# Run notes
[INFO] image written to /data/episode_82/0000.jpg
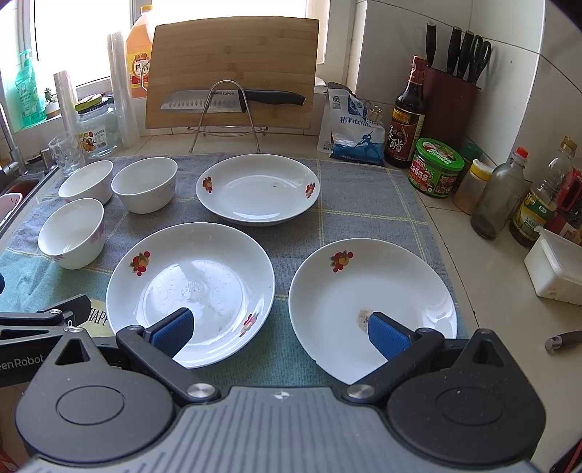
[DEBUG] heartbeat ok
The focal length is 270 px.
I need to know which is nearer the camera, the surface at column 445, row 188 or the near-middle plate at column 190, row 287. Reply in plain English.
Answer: It looks like the near-middle plate at column 190, row 287 is nearer.
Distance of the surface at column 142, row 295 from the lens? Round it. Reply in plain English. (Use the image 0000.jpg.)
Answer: The surface at column 142, row 295 sits about 27 cm away.
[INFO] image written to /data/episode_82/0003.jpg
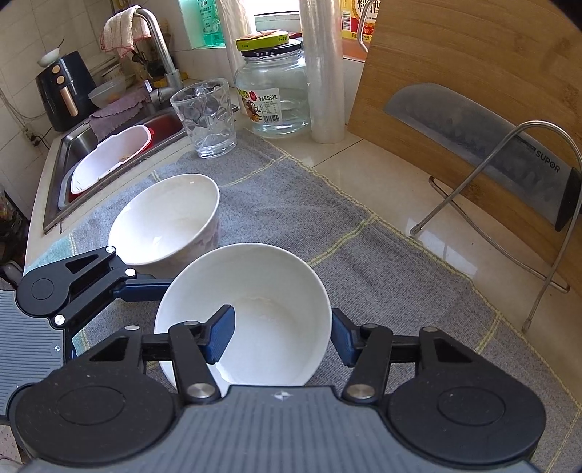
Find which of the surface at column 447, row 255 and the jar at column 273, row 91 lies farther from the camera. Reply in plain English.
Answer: The jar at column 273, row 91 is the farther one.
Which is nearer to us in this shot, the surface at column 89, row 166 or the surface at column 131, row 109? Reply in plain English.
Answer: The surface at column 89, row 166, I think.
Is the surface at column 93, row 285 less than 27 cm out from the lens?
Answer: Yes.
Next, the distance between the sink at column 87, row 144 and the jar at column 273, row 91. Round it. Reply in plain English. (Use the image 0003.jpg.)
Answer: Close to 80 cm.
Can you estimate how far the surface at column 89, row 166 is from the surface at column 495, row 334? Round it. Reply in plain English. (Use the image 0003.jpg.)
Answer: The distance is about 74 cm.
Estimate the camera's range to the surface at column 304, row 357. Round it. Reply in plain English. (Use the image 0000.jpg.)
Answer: Close to 24 cm.
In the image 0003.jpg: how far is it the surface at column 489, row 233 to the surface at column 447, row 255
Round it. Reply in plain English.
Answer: Somewhere around 7 cm.
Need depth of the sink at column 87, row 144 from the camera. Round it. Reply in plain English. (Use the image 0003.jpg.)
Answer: That's 71 cm.
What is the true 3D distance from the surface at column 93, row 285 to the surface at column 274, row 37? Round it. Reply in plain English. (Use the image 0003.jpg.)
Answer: Roughly 34 cm in a straight line.
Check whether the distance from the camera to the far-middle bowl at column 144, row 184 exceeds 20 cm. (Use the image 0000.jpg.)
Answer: Yes.
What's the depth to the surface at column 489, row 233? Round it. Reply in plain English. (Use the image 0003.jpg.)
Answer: Approximately 22 cm.
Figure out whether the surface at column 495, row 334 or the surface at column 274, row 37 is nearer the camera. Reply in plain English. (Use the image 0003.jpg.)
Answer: Going with the surface at column 495, row 334.
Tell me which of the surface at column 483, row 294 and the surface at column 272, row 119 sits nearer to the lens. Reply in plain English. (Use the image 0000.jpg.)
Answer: The nearer one is the surface at column 483, row 294.
